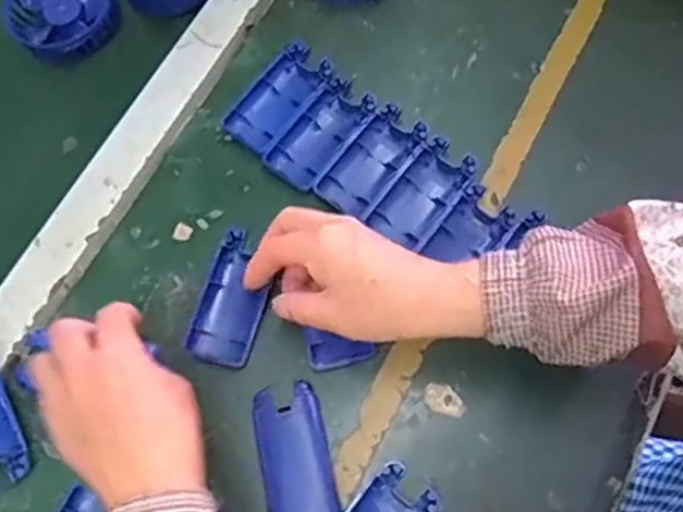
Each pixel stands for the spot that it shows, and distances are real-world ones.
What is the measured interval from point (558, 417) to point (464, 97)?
248 millimetres

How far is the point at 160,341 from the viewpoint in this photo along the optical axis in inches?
20.15

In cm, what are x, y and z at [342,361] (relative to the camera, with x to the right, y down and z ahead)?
(0.1, 7.1, 49.3)

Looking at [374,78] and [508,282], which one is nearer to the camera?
[508,282]

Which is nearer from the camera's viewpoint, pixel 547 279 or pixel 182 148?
pixel 547 279

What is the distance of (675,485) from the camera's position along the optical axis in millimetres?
416

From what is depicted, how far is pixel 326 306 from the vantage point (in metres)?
0.412

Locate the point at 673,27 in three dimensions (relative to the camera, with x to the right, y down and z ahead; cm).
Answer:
(26.2, -18.0, 55.6)

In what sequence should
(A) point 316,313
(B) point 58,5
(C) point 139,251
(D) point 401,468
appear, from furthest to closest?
1. (B) point 58,5
2. (C) point 139,251
3. (D) point 401,468
4. (A) point 316,313

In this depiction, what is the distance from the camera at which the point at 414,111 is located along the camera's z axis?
562mm

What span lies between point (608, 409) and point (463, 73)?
27.2 cm

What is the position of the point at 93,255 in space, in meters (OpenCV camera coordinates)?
(-0.182, -0.001, 0.533)

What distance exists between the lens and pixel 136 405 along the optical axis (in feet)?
1.283

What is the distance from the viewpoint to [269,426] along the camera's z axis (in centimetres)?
47.5

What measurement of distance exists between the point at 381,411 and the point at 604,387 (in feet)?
0.496

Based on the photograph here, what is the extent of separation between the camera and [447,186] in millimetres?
529

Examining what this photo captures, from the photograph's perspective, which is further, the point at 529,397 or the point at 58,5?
the point at 58,5

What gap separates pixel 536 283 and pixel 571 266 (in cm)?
2.1

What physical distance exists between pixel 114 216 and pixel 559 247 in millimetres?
325

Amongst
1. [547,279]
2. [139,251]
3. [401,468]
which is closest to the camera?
[547,279]

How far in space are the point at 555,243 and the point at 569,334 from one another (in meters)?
0.051

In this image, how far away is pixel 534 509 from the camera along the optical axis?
466 mm

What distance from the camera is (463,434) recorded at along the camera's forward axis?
0.483 meters
